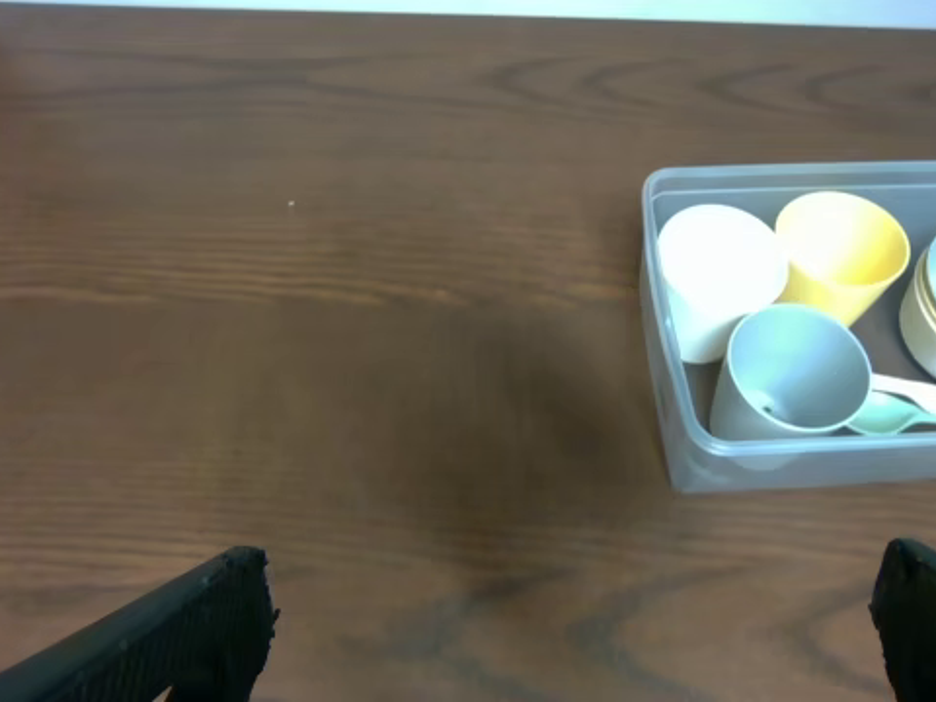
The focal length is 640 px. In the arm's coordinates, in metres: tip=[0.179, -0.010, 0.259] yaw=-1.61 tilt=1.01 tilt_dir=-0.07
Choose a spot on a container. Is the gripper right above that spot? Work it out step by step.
Container: pixel (907, 453)
Spot straight below the gripper: (527, 692)
Offset right in the image ≈ 0.186 m
Offset up in the image ≈ 0.103 m
Image right, in the arm's axes = (cos(yaw), sin(yaw)) = (cos(-1.61), sin(-1.61)) = (-0.039, -0.999)
Image up, in the arm's axes = (-sin(yaw), cos(yaw)) = (0.999, -0.039)
Move = offset right × image right + offset up × image up = 0.186 × (-0.039, -0.999) + 0.103 × (0.999, -0.039) = (0.096, -0.190) m
Goal = tip + move = (0.179, -0.010) + (0.096, -0.190) = (0.275, -0.200) m
Length of the move = √(0.096² + (-0.190)²) = 0.213 m
Lined up (within 0.02 m)? 0.213 ≥ 0.02, so no
